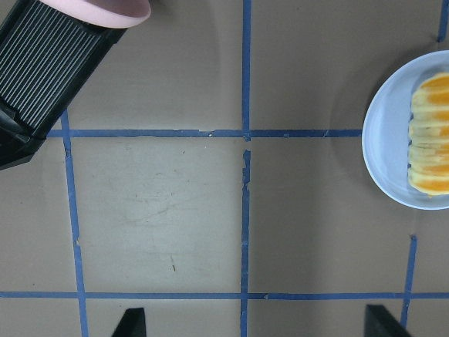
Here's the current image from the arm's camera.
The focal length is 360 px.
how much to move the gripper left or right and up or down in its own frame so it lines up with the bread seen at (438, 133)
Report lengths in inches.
right by 9.5 inches and up by 3.6 inches
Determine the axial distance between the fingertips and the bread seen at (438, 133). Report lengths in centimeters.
28.0 centimeters
